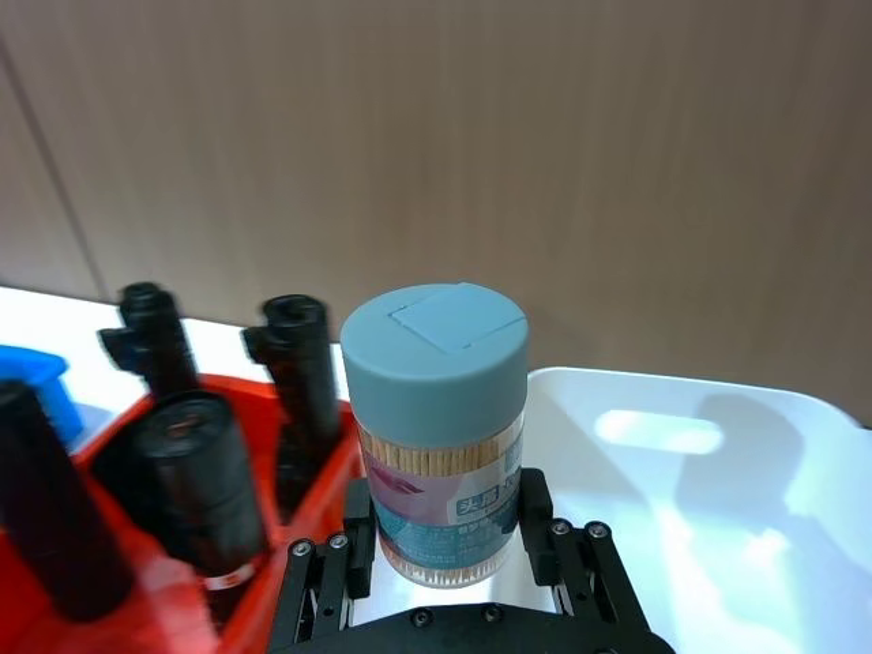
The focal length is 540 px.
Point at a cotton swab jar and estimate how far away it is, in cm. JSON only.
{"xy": [433, 353], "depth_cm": 11.4}
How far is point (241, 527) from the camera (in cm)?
26.2
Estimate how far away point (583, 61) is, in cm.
37.5
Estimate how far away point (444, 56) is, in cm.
40.2
